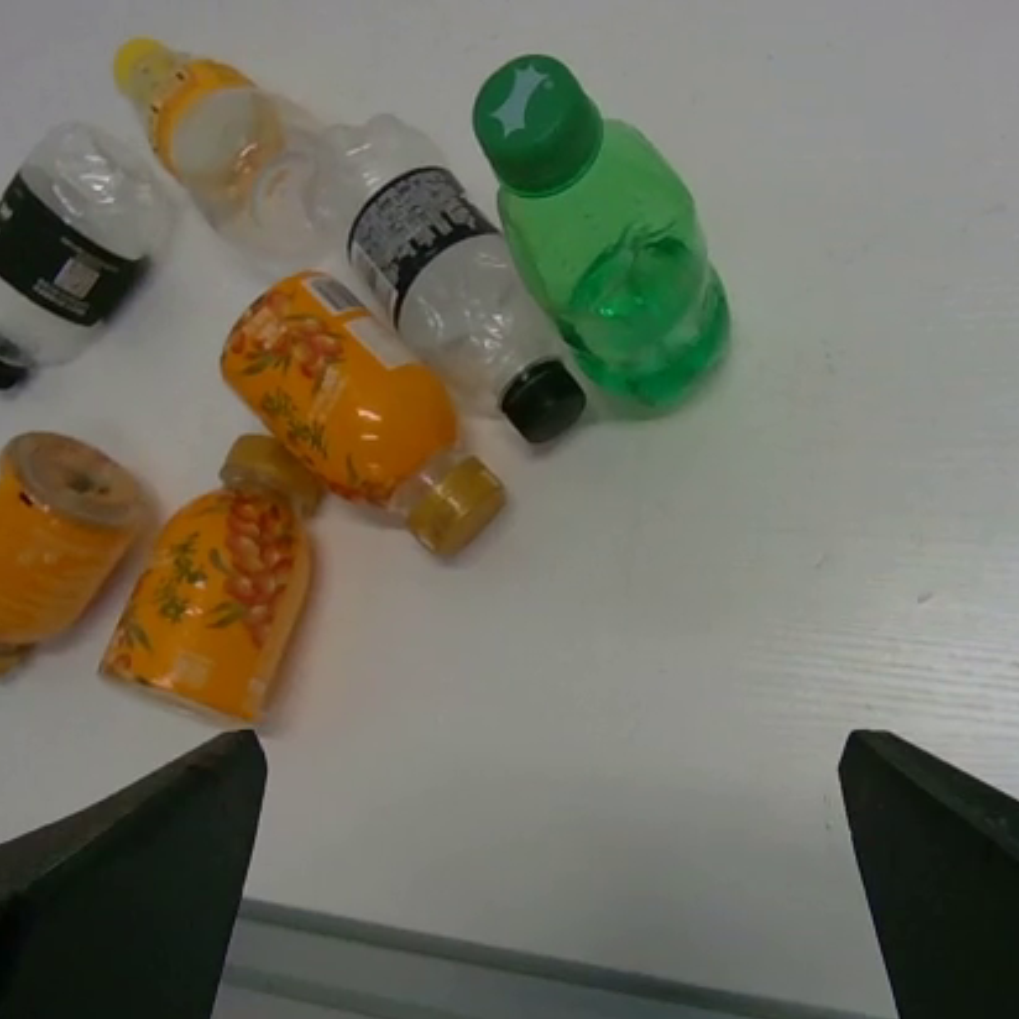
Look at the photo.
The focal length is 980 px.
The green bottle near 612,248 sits 11.1 in from the camera.
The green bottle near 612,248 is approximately 2.2 in in width.
